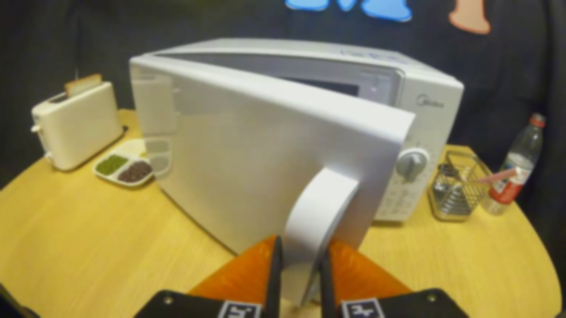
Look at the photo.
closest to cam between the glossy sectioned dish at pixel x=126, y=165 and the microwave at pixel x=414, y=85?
The microwave
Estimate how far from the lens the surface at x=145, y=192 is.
37.4 cm
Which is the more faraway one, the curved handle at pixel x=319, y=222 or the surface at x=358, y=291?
The curved handle at pixel x=319, y=222
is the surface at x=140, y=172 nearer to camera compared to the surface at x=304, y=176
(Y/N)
N
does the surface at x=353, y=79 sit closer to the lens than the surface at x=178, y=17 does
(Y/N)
Y
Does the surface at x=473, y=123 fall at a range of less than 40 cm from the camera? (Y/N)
N
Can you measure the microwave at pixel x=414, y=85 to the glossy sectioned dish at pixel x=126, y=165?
49.9 cm
